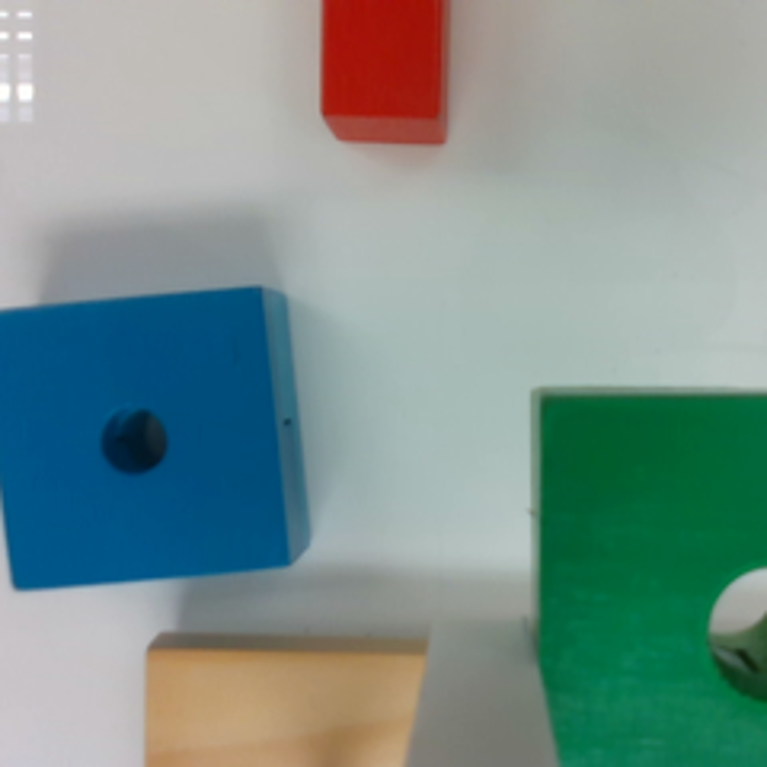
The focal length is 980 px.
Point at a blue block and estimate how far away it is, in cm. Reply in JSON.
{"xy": [151, 439], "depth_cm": 26.7}
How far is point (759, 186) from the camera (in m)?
0.27
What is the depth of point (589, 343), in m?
0.27
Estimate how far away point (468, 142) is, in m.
0.27
